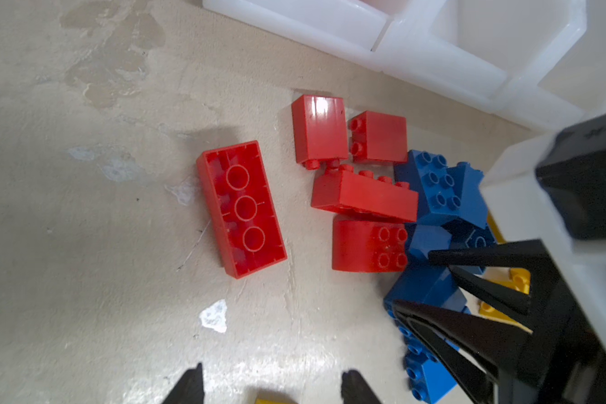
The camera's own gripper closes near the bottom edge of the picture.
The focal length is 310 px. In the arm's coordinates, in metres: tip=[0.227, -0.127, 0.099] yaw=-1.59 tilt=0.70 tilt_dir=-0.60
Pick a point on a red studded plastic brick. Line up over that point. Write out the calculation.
Red studded plastic brick: pixel (236, 189)
Where the gripper would land: (206, 326)
Error right in the image ≈ 0.010 m
Error up in the image ≈ 0.070 m
Image right, in the arm's axes = (cos(yaw), sin(yaw)) = (cos(-1.59), sin(-1.59)) = (-0.019, -1.000)
Image up, in the arm's axes = (-sin(yaw), cos(yaw)) = (1.000, -0.019)
Move = error right * image right + error up * image up = 0.010 * (-0.019, -1.000) + 0.070 * (1.000, -0.019) = (0.070, -0.011) m
New position = tip + move = (0.227, -0.127) + (0.070, -0.011) = (0.297, -0.138) m
Length of the move = sqrt(0.070^2 + (-0.011)^2) = 0.071 m
Lined up already (within 0.02 m)? 0.071 >= 0.02, so no
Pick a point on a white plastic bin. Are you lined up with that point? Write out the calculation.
White plastic bin: pixel (469, 22)
Where the gripper would land: (206, 326)
Error right in the image ≈ 0.226 m
Error up in the image ≈ 0.226 m
Image right, in the arm's axes = (cos(yaw), sin(yaw)) = (cos(-1.59), sin(-1.59)) = (-0.019, -1.000)
Image up, in the arm's axes = (-sin(yaw), cos(yaw)) = (1.000, -0.019)
Move = error right * image right + error up * image up = 0.226 * (-0.019, -1.000) + 0.226 * (1.000, -0.019) = (0.222, -0.230) m
New position = tip + move = (0.227, -0.127) + (0.222, -0.230) = (0.449, -0.357) m
Length of the move = sqrt(0.222^2 + (-0.230)^2) = 0.320 m
Lined up (within 0.02 m)? 0.320 >= 0.02, so no
